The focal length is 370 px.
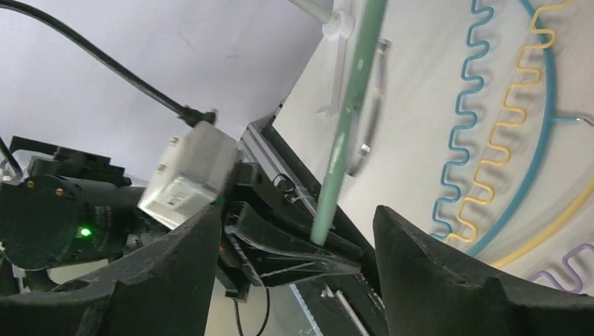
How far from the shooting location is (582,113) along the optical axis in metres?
0.38

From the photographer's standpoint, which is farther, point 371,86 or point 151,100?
point 151,100

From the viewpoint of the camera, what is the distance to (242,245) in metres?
0.25

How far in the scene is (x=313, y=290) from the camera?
60.3 cm

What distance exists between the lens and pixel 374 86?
60.8cm

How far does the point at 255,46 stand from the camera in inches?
30.62

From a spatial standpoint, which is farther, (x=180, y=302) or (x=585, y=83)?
(x=585, y=83)

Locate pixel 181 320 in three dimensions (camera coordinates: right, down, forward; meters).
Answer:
(-0.030, 0.040, 0.097)

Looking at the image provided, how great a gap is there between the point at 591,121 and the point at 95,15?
0.72 m

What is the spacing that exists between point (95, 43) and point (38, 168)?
0.43m

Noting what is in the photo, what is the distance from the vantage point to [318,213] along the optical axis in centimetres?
25.8

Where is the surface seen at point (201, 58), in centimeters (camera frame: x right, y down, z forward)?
(-19.0, -22.0, 74.3)

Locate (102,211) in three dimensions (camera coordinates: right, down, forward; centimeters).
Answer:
(-12.2, 2.8, 23.3)

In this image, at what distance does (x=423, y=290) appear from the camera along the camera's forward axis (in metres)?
0.09

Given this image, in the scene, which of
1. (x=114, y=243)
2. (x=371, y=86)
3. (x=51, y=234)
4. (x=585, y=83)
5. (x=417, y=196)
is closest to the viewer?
(x=51, y=234)

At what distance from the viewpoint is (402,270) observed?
0.349 ft

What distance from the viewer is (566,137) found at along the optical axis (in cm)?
38.6

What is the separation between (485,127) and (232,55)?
0.51 meters

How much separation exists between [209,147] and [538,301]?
0.559 feet

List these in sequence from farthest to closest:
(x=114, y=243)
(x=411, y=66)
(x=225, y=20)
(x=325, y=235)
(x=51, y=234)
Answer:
(x=225, y=20) → (x=411, y=66) → (x=325, y=235) → (x=114, y=243) → (x=51, y=234)

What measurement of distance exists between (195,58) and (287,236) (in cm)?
57.5

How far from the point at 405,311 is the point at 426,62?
50.6cm

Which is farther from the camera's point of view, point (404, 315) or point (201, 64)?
point (201, 64)
